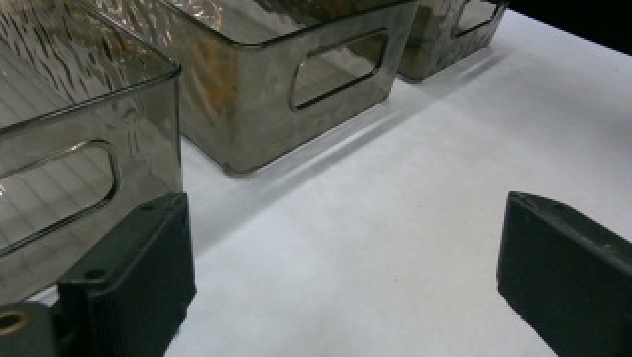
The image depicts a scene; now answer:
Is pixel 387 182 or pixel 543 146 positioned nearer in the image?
pixel 387 182

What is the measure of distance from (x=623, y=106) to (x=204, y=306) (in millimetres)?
395

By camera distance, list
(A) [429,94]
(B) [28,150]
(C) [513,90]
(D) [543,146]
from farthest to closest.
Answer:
(C) [513,90] → (A) [429,94] → (D) [543,146] → (B) [28,150]

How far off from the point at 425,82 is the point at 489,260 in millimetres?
180

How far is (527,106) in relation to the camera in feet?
1.152

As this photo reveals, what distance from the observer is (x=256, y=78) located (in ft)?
0.650

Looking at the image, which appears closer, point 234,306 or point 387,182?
point 234,306

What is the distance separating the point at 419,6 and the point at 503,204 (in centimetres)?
15.6

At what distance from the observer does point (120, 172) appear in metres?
0.163

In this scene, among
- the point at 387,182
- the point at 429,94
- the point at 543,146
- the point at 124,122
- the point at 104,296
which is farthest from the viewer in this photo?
the point at 429,94

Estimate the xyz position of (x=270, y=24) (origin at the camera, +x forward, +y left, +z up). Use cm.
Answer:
(37.9, 4.0, 13.4)

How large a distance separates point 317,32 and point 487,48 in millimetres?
281

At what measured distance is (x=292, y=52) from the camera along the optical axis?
205 mm

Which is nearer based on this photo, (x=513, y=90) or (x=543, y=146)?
(x=543, y=146)

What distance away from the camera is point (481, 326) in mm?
189

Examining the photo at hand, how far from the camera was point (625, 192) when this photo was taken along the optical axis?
284 mm

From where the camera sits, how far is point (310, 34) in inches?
8.19

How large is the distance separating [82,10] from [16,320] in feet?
0.582

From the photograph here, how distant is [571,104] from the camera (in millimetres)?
369

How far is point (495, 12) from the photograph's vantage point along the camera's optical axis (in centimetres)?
39.2

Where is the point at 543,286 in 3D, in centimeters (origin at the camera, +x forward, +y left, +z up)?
(8.5, -4.5, -2.1)

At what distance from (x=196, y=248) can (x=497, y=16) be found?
1.156 ft

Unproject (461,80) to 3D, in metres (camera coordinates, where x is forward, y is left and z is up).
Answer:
(0.369, -0.123, 0.083)
